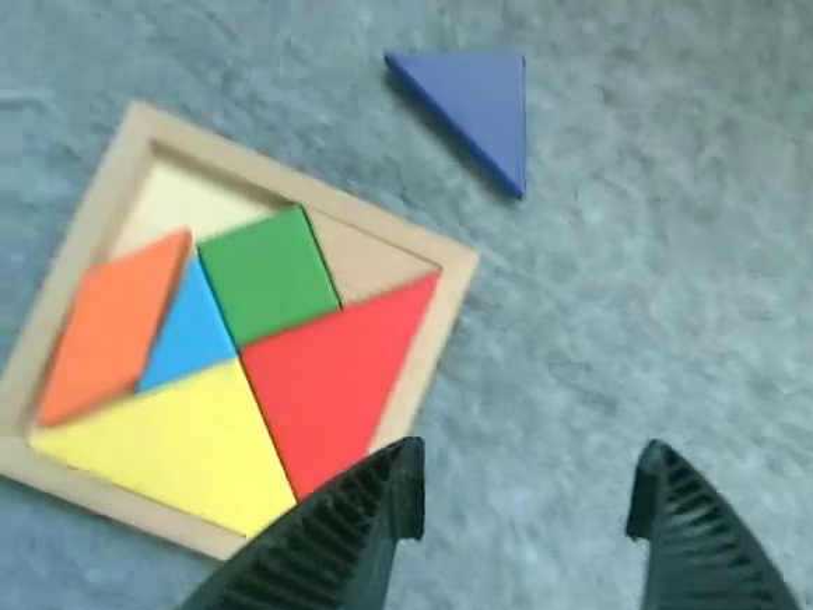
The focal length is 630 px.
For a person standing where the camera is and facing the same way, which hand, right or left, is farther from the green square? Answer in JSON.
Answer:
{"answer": "right"}
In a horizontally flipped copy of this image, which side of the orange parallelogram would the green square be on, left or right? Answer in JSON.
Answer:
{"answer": "left"}
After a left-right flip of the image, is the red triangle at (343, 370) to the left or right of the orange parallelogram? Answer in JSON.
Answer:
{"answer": "left"}
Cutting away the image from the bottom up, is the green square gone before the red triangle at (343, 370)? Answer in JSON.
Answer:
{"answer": "no"}
